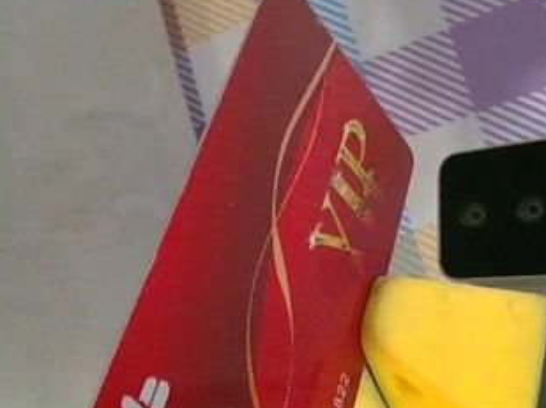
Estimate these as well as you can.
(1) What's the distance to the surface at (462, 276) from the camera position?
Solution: about 0.219 meters
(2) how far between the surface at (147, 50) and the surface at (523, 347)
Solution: about 0.560 meters
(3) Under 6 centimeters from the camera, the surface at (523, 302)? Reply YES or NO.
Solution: NO
